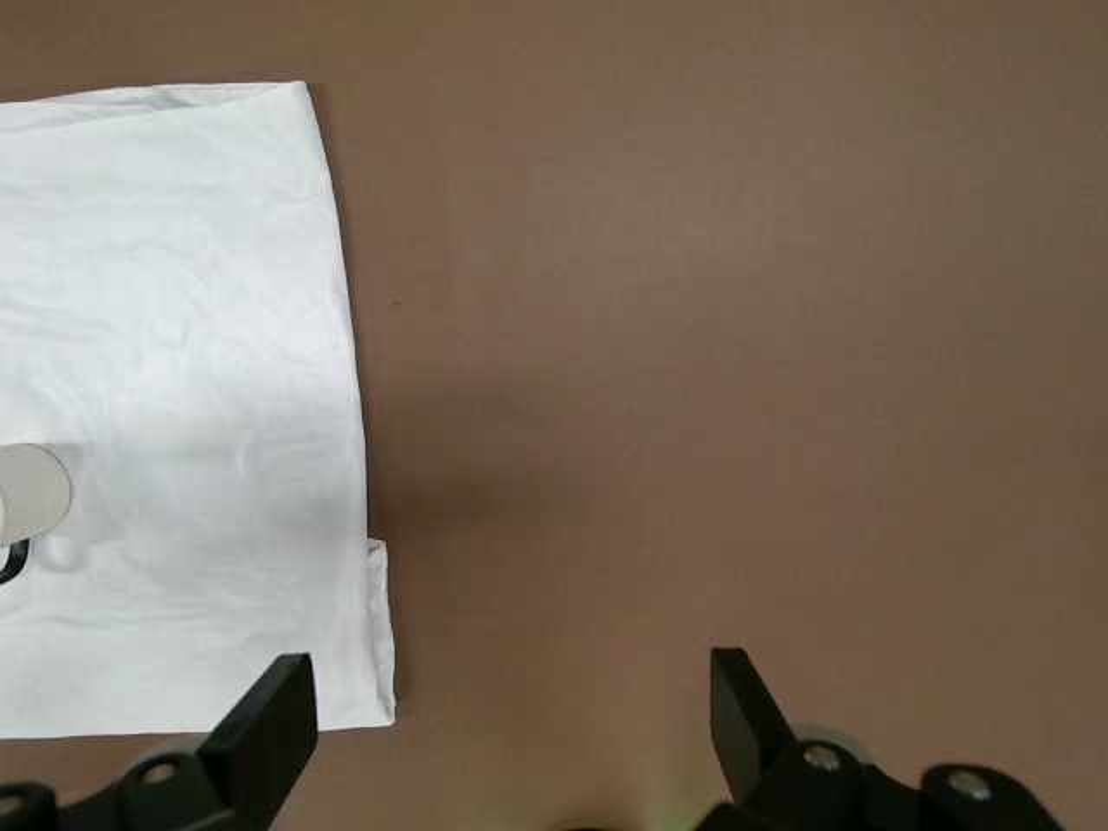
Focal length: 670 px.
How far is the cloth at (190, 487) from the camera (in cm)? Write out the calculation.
True span ≈ 59.8 cm
Edge pixels: (179, 85), (197, 730)
Apparent span = √((197 - 179)² + (730 - 85)²) = 645 px
Distance from the camera = focal length · true span / apparent span = 670 · 59.8 / 645 = 62.1 cm
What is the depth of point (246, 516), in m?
0.622
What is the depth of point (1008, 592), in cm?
62.5
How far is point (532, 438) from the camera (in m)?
0.619
